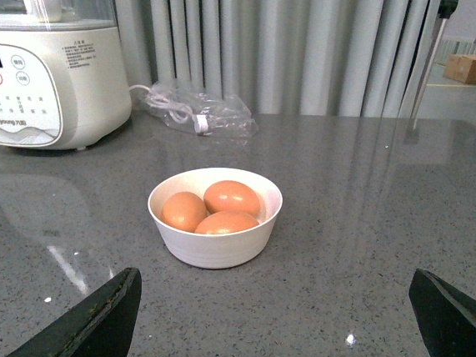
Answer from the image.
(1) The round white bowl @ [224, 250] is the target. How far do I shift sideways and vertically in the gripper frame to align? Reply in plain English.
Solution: Aligning the claw with the round white bowl @ [224, 250] in the gripper frame takes 2.3 centimeters to the left and 9.3 centimeters down.
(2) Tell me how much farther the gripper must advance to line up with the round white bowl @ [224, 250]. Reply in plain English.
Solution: In the gripper's forward direction, the gap from the tips to the round white bowl @ [224, 250] measures 13.3 centimeters.
